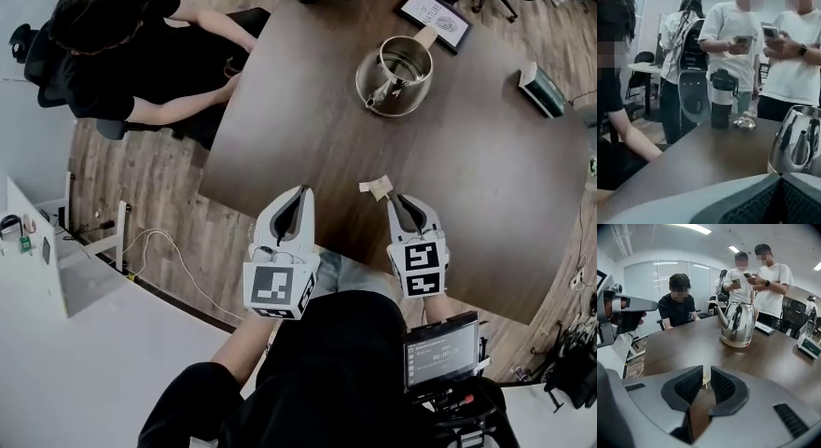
The kettle seen at (802, 141) and the tumbler seen at (723, 98) sit about 37.0 centimetres from each other.
The distance from the camera to the kettle seen at (802, 141) is 25.5 centimetres.
The distance from the spot at pixel (748, 0) to the spot at pixel (664, 186) is 111.0 centimetres.
The z-distance from the camera to the tumbler seen at (723, 98) is 59.3 centimetres.
Judging by eye, the spot at pixel (725, 146) is 52.4 centimetres from the camera.
The depth gap between the spot at pixel (760, 151) and the farther spot at pixel (734, 10) is 49.9 centimetres.
The spot at pixel (748, 0) has a depth from the camera of 94.7 centimetres.
From where the picture was taken, the spot at pixel (664, 186) is about 36.1 centimetres away.
